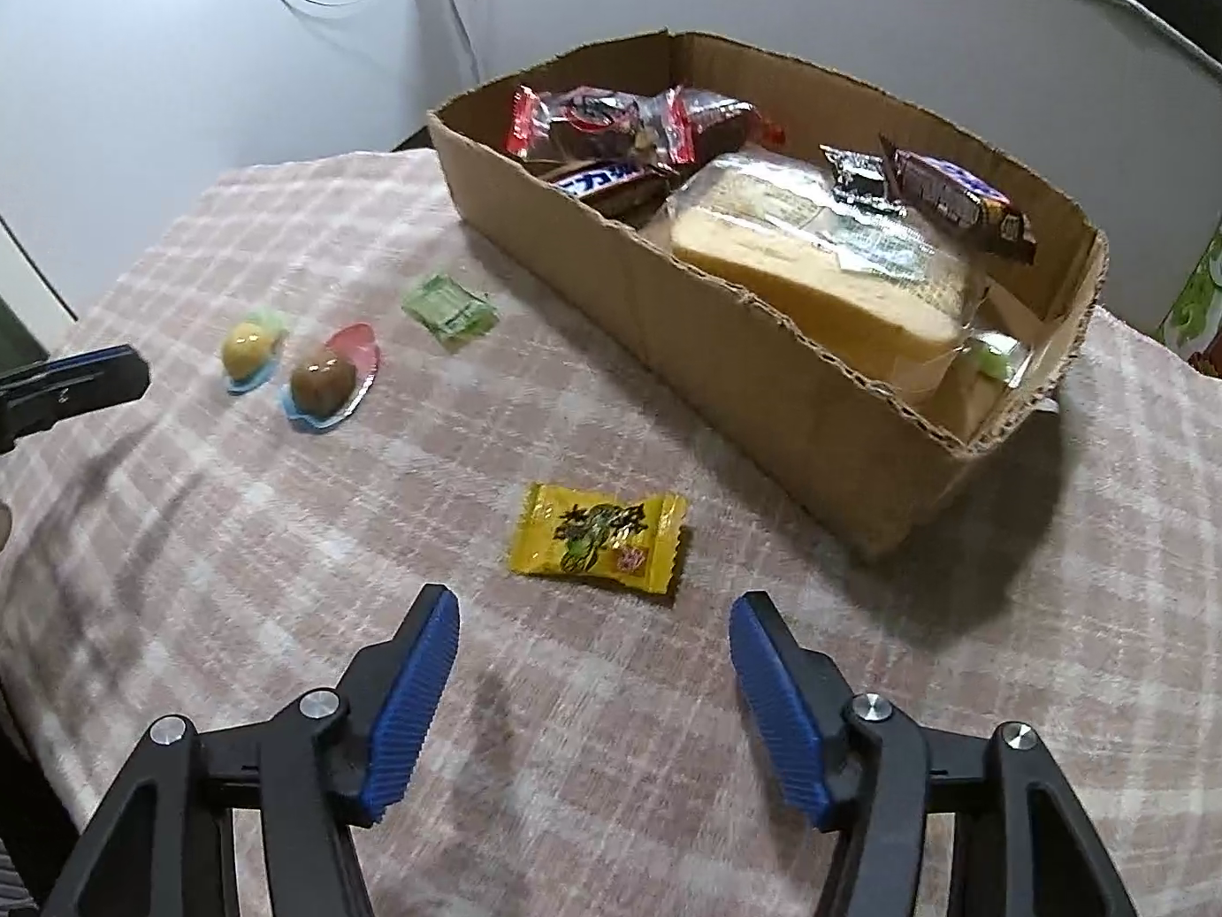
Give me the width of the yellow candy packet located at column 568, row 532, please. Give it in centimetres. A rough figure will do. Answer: approximately 2 centimetres
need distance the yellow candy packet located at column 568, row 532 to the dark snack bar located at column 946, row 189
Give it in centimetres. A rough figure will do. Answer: approximately 17 centimetres
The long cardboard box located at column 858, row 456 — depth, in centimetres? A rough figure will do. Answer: approximately 11 centimetres
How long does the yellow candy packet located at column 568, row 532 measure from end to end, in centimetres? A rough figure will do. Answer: approximately 5 centimetres
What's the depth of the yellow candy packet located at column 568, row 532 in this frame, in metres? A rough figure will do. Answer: approximately 0.15 metres
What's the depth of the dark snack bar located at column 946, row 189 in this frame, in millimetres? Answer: approximately 143 millimetres
